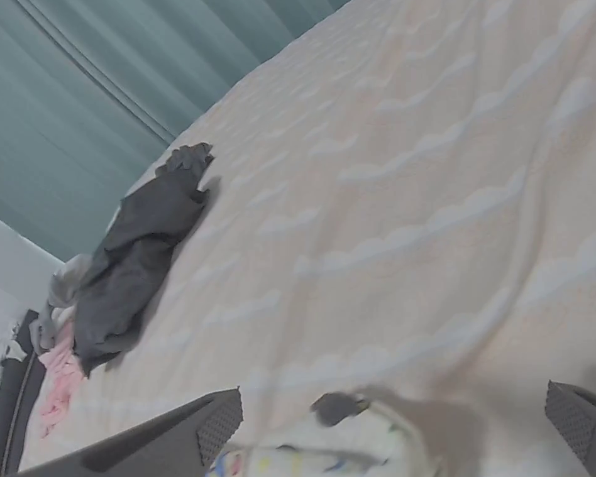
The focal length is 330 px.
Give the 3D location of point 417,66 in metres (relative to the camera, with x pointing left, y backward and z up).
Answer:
(-0.116, -0.295, 0.179)

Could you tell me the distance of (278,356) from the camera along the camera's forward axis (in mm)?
225

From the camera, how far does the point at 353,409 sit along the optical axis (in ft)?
0.441

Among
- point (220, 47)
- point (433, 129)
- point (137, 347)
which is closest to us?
point (433, 129)

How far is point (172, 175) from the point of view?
20.37 inches

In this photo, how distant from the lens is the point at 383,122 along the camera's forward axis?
28.6 cm

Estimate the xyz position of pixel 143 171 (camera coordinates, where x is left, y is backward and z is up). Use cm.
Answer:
(89.2, -182.3, 36.5)

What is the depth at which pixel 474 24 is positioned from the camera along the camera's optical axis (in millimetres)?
238

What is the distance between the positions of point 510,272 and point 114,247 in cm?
50.9

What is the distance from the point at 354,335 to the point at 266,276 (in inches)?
4.64

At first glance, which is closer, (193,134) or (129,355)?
(129,355)

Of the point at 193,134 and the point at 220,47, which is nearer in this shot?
the point at 193,134

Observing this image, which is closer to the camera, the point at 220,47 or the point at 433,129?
the point at 433,129

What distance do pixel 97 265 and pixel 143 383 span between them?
8.19 inches

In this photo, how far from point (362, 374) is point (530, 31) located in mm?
260

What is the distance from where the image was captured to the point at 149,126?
1.607 meters

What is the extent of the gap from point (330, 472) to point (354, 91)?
368 mm

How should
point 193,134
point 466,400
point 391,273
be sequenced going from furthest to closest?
point 193,134 > point 391,273 > point 466,400

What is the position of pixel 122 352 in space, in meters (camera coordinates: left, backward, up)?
(0.272, -0.473, -0.169)

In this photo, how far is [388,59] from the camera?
1.137ft

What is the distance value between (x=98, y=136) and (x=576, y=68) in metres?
2.029

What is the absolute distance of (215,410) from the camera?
8.5 centimetres

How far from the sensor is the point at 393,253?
20.2cm
